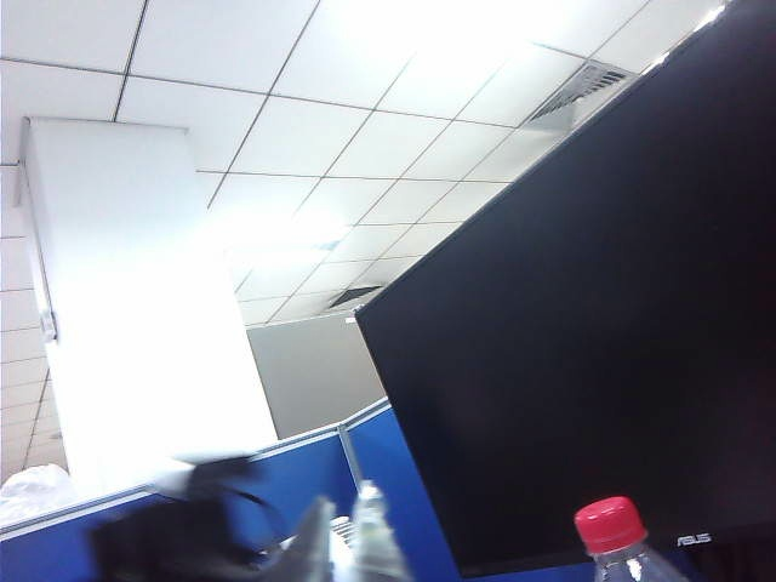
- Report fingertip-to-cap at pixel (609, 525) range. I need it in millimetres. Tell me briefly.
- About 193 mm from the cap at pixel (609, 525).
